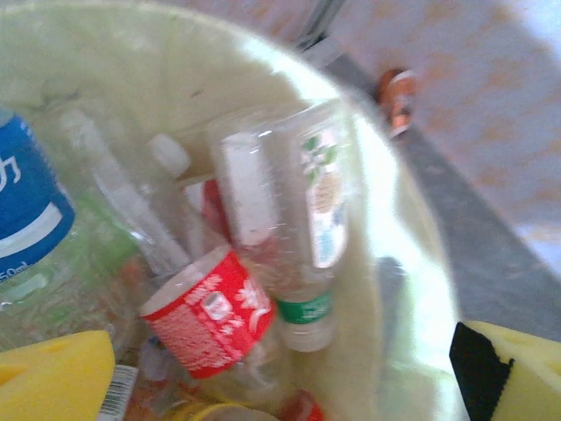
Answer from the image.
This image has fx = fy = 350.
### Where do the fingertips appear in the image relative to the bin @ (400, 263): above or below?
below

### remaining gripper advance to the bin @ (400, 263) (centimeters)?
9.5 cm

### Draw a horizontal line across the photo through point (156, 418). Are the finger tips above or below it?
above

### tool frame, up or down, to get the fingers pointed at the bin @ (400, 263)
down

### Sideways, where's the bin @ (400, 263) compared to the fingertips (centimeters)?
6.8 cm to the right

